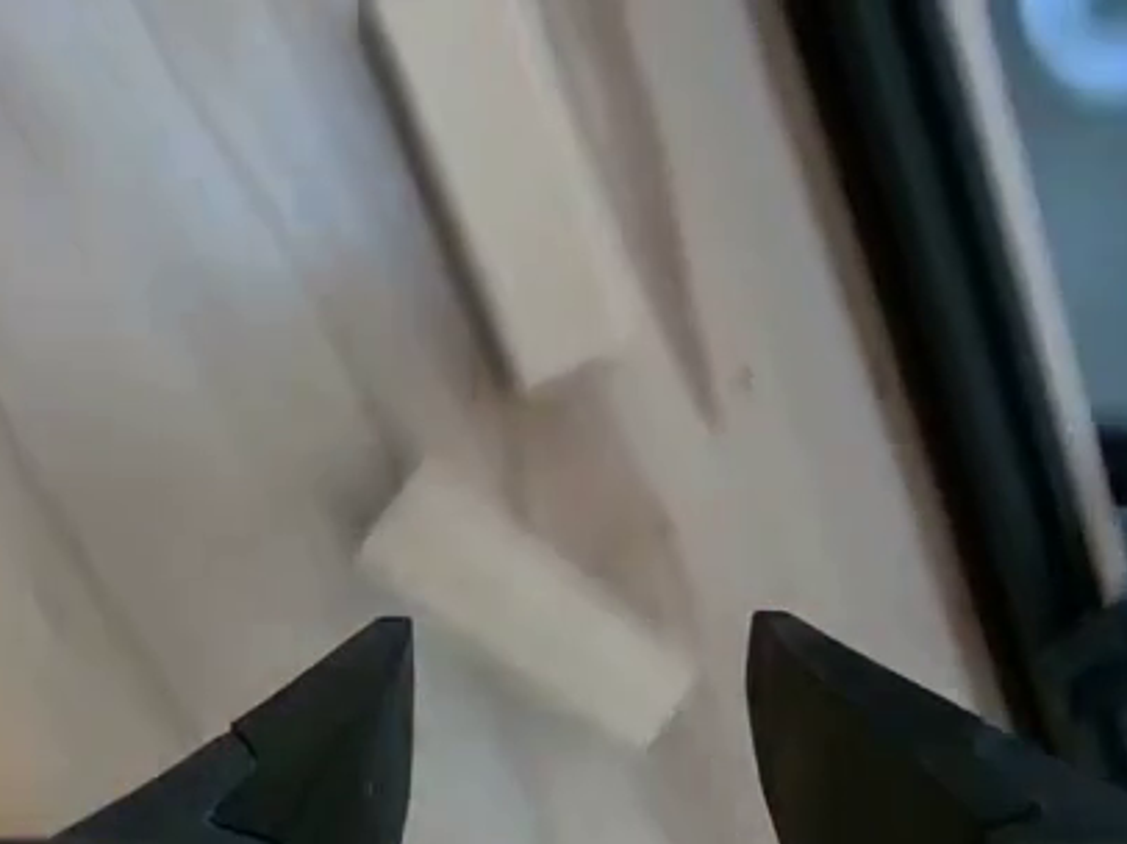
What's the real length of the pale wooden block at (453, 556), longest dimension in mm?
74

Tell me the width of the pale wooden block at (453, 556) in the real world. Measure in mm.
24

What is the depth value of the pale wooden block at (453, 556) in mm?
178

